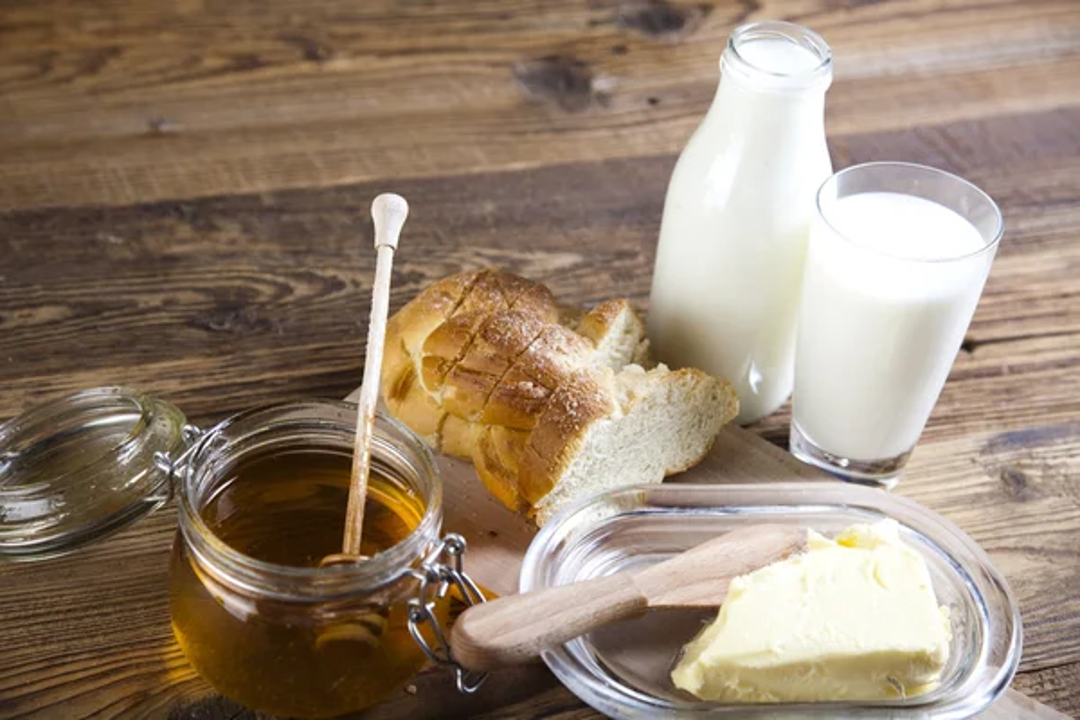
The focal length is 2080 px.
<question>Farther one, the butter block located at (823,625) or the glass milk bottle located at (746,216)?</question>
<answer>the glass milk bottle</answer>
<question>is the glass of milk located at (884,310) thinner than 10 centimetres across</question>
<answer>yes</answer>
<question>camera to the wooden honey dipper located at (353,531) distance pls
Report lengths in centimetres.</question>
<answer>approximately 65.1 centimetres</answer>
